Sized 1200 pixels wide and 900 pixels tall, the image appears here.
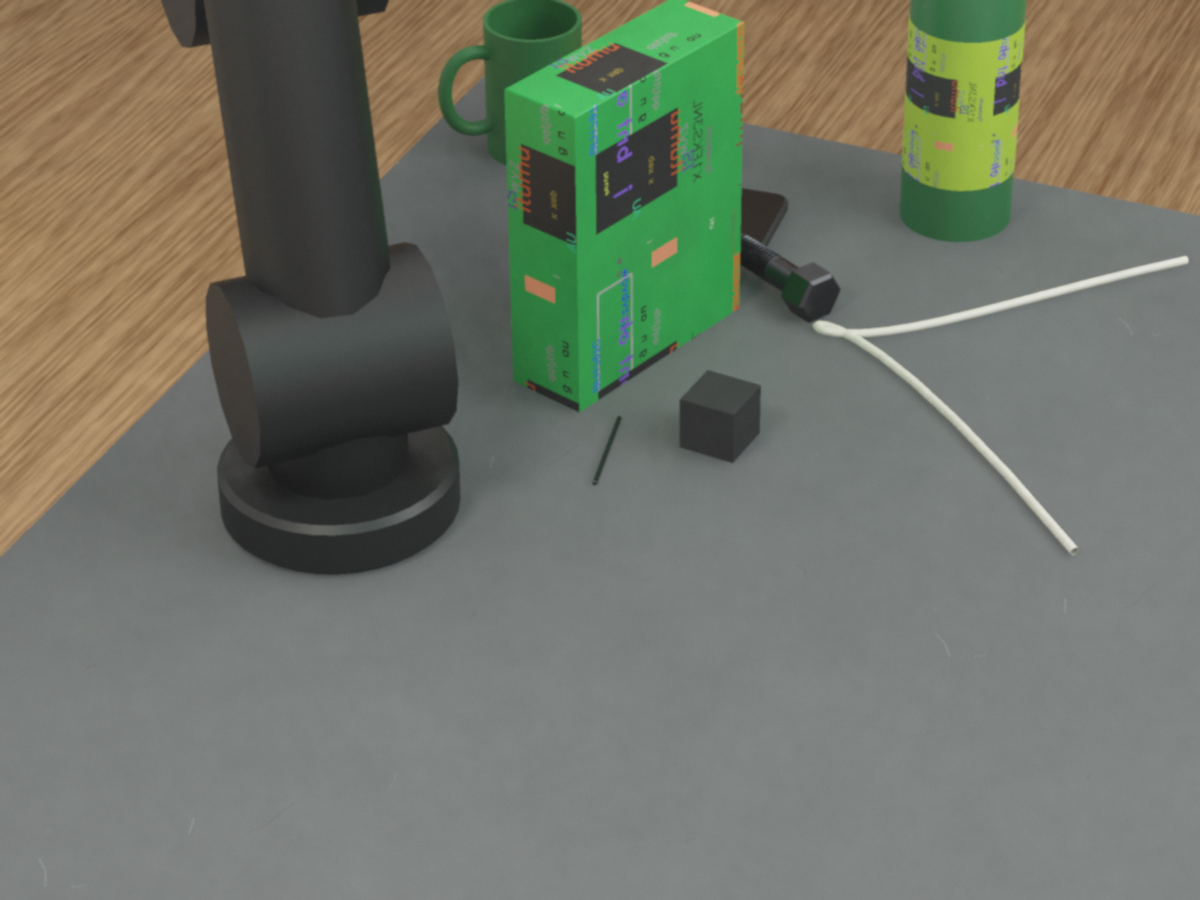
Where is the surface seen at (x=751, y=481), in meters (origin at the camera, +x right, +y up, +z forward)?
(0.091, -0.019, 1.902)

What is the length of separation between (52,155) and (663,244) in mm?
2130

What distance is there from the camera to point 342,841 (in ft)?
5.376

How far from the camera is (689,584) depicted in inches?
71.56

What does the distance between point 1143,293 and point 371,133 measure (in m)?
0.578

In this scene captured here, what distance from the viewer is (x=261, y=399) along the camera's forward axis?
1.758 metres

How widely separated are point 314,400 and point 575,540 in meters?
0.187

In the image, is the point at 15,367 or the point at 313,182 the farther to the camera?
the point at 15,367

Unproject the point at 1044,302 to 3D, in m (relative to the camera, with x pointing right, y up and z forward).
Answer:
(0.291, 0.097, 2.066)

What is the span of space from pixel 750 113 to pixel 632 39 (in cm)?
211.5

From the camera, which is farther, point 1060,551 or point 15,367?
point 15,367

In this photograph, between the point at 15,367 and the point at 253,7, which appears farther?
the point at 15,367

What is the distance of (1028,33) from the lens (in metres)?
4.201

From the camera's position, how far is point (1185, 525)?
73.24 inches

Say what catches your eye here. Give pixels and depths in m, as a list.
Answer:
- box (624,200): 1.916 m

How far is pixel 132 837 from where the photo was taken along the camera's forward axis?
164.3 centimetres

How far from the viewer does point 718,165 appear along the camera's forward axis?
77.98 inches

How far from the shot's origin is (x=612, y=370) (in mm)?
1974
